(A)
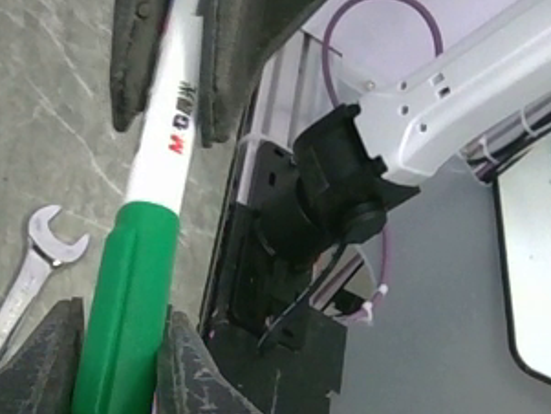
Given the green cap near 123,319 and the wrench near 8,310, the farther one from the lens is the wrench.
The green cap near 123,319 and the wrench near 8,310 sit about 0.42 m from each other.
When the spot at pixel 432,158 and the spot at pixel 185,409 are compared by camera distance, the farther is the spot at pixel 432,158.
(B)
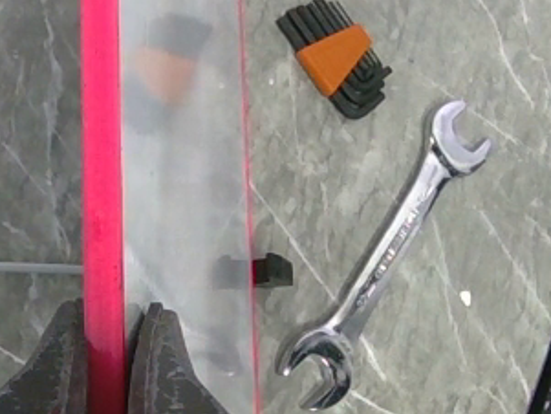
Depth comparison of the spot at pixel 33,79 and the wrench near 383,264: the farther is the wrench near 383,264.
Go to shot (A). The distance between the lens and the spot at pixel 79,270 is 0.56 m.
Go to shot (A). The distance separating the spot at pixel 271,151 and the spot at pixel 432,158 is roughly 0.22 m.
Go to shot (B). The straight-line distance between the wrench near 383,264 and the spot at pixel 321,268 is 0.04 m.
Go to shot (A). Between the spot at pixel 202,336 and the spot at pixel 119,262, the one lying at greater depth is the spot at pixel 202,336.
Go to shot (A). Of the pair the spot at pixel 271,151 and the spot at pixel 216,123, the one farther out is the spot at pixel 271,151.
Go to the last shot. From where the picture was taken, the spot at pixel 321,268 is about 0.46 m away.
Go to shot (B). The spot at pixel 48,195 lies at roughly 0.39 m from the camera.
